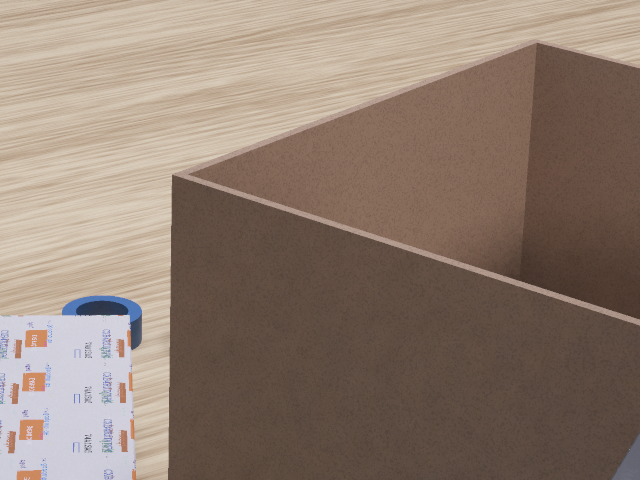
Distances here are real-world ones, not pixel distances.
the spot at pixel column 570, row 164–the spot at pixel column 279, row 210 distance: 0.3 metres
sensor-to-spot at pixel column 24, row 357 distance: 1.2 metres
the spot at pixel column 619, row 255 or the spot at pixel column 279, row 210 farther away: the spot at pixel column 619, row 255
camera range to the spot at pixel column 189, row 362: 1.1 metres
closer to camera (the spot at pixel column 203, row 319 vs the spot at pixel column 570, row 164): the spot at pixel column 203, row 319
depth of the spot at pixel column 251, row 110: 1.8 metres
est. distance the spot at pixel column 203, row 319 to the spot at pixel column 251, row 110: 0.8 metres
